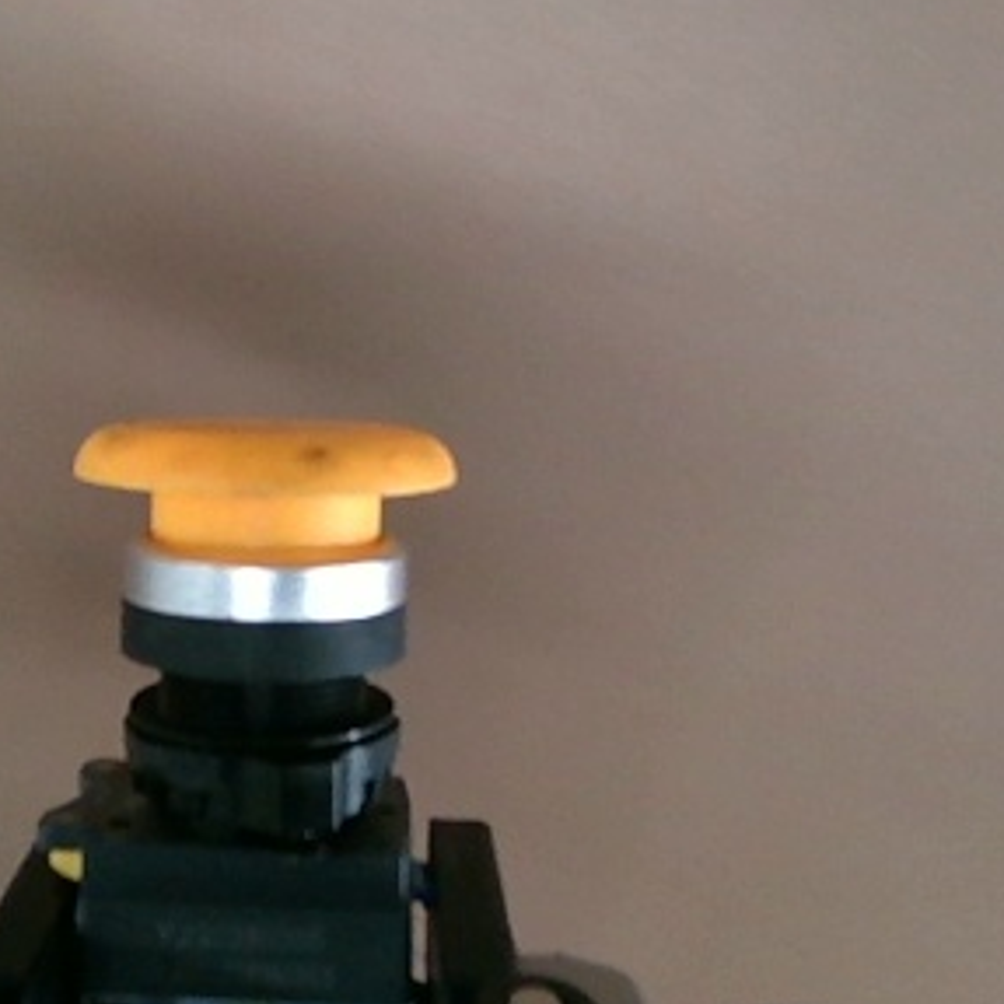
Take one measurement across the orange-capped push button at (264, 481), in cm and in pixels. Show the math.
Physical size ≈ 1.4 cm
Endpoints: (264, 421), (264, 561)
Apparent size = 561 - 421 = 140 px
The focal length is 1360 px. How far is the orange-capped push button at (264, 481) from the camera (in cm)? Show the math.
Distance = focal length · physical size / apparent size = 1360 · 1.4 / 140 = 13.6 cm
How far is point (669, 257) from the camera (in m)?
0.327
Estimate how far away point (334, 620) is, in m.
0.131
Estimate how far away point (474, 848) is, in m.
0.146
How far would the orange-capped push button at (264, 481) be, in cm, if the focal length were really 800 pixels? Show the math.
Distance = focal length · physical size / apparent size = 800 · 1.4 / 140 = 8.0 cm
